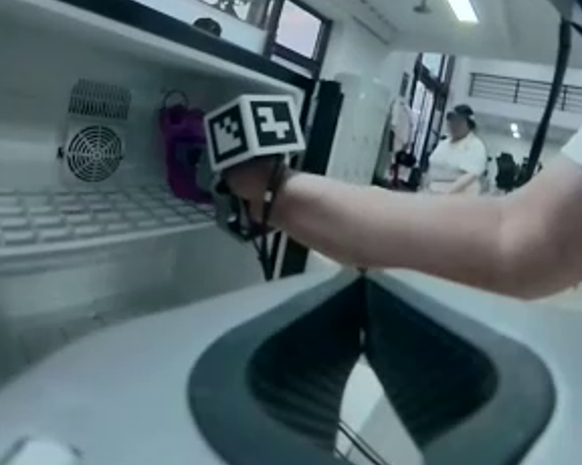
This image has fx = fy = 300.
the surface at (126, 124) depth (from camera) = 0.37 m
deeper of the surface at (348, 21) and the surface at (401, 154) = the surface at (401, 154)
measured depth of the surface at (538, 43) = 2.24 m
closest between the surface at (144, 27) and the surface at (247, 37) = the surface at (144, 27)
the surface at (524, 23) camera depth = 1.95 m
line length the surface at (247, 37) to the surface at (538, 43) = 3.23 m
